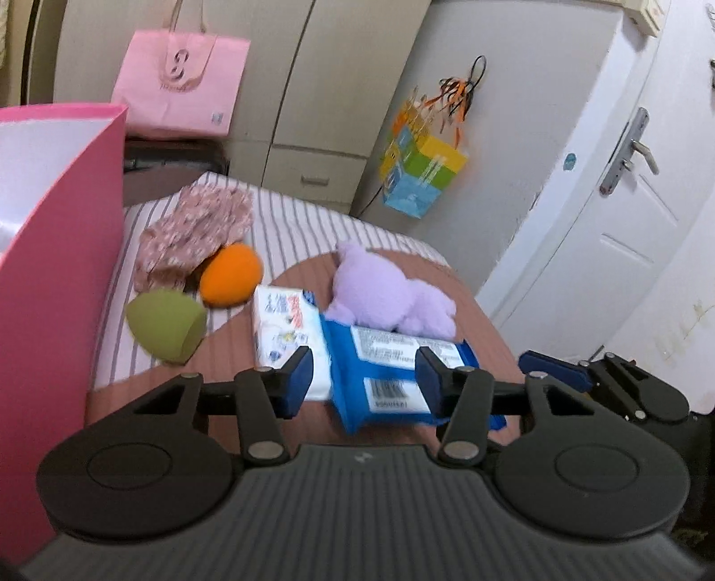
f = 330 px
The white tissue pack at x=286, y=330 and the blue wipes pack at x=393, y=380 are 7.1 centimeters apart.
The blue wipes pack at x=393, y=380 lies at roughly 19.2 centimeters from the camera.
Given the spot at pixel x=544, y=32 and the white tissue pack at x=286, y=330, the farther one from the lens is the spot at pixel x=544, y=32.
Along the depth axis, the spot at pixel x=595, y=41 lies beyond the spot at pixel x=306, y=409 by 19.1 centimeters.
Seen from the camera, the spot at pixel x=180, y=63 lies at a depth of 57.3 centimeters.
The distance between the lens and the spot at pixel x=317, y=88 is 85.1 centimeters.
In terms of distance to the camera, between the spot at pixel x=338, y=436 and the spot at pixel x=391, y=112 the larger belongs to the spot at pixel x=391, y=112.
